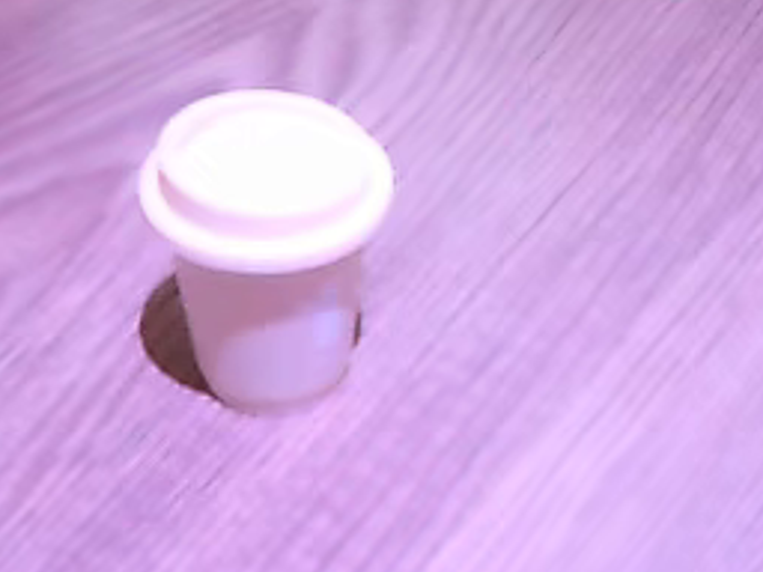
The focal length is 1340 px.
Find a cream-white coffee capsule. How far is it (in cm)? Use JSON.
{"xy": [269, 251], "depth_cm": 18.4}
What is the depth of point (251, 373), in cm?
20.5
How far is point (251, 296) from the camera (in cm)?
19.0
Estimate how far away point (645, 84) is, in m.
0.280
